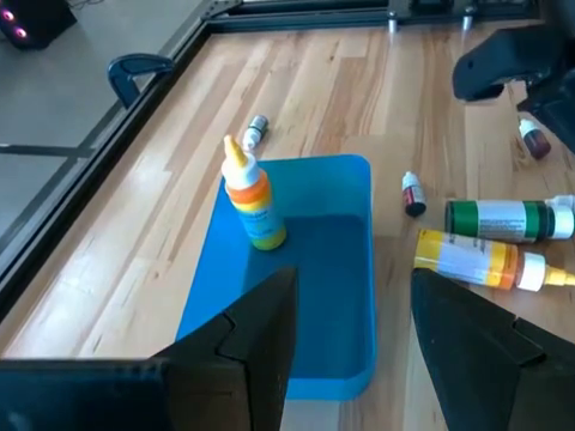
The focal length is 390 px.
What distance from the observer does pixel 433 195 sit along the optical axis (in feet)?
1.179

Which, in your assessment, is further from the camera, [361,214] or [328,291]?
[361,214]

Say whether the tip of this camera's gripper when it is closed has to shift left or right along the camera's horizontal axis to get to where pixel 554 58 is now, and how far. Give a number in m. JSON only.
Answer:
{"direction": "right", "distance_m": 0.128}

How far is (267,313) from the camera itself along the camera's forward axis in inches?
2.99

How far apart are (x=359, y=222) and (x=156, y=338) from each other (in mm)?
201

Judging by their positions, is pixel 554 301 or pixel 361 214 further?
pixel 361 214

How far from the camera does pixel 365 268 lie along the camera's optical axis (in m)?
0.323

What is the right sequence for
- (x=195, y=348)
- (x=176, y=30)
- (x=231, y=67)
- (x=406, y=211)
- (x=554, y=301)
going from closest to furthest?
(x=195, y=348), (x=554, y=301), (x=406, y=211), (x=231, y=67), (x=176, y=30)

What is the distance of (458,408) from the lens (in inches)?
2.99

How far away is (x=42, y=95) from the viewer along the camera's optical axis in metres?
2.588

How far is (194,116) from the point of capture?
527 mm

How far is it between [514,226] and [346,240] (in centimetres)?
13.9

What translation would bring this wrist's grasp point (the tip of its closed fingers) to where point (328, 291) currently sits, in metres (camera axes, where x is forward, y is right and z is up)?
(0.211, 0.013, -0.043)

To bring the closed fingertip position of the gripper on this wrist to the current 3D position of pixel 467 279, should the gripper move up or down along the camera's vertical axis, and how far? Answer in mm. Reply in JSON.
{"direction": "down", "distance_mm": 29}

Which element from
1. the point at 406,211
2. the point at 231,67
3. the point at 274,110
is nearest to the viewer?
the point at 406,211

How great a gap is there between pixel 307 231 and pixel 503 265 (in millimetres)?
169

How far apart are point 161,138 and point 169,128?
0.018 metres

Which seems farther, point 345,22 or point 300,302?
point 345,22

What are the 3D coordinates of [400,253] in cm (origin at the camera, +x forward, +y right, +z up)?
(32.9, 9.9, -3.3)

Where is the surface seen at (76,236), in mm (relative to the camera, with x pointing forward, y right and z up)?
(429, -220, -22)

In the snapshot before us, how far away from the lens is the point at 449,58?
1.634 ft

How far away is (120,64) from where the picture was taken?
1.893 feet

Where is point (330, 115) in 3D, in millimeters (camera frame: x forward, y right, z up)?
(471, 53, 122)

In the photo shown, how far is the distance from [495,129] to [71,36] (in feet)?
11.620

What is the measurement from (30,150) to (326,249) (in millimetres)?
2355

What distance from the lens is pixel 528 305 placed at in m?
0.274

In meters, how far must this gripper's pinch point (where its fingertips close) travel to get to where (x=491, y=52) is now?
0.183
